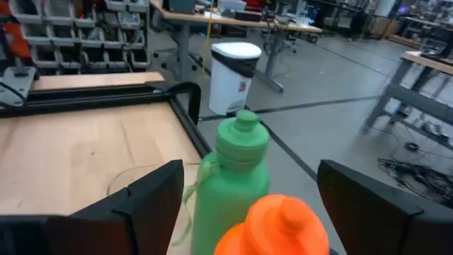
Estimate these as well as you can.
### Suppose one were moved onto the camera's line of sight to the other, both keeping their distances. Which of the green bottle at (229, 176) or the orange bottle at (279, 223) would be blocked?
the green bottle

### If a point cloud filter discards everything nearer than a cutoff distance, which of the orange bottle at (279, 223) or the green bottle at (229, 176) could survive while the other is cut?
the green bottle

